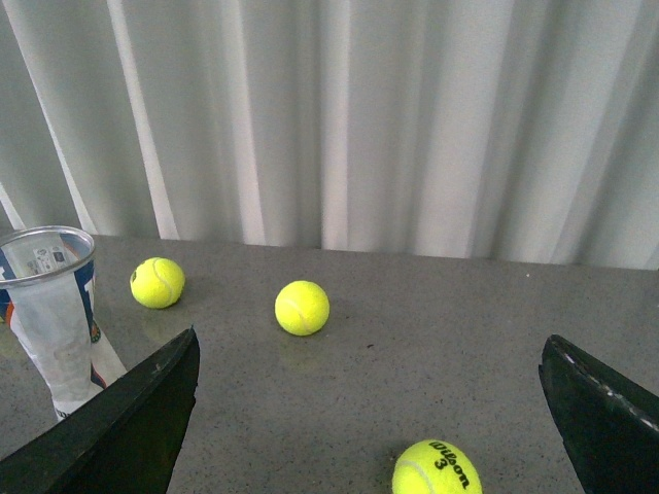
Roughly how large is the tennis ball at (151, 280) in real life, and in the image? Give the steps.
Physical size ≈ 6.8 cm
Opposite edges: (131, 274), (181, 291)
Size in pixels = √((181 − 131)² + (291 − 274)²) = 53 px
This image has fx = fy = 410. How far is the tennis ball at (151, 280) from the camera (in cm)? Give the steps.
Depth = focal length × physical size ÷ size in pixels = 410 × 6.8 ÷ 53 = 52.6 cm
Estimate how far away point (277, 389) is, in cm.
45.0
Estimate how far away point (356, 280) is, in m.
0.643
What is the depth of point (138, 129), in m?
0.627
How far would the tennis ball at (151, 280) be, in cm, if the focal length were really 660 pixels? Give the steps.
Depth = focal length × physical size ÷ size in pixels = 660 × 6.8 ÷ 53 = 84.7 cm
